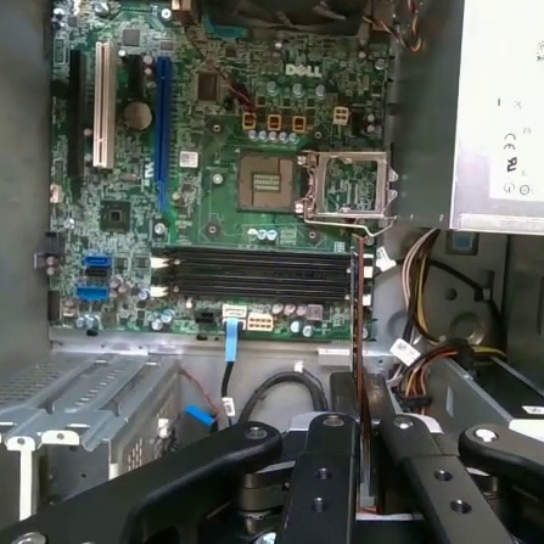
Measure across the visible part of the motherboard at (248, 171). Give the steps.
Physical size: about 24.6 cm
Edges: (51, 164), (385, 176)
Size in the image = sqrt((385 - 51)^2 + (176 - 164)^2) = 334 px
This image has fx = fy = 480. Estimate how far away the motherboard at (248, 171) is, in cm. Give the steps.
Depth = focal length * physical size / size in the image = 480 * 24.6 / 334 = 35.4 cm
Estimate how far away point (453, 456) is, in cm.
9.8
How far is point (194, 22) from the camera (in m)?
0.345
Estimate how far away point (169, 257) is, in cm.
35.1
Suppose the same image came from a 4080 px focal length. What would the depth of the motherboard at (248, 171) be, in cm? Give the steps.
Depth = focal length * physical size / size in the image = 4080 * 24.6 / 334 = 300.5 cm
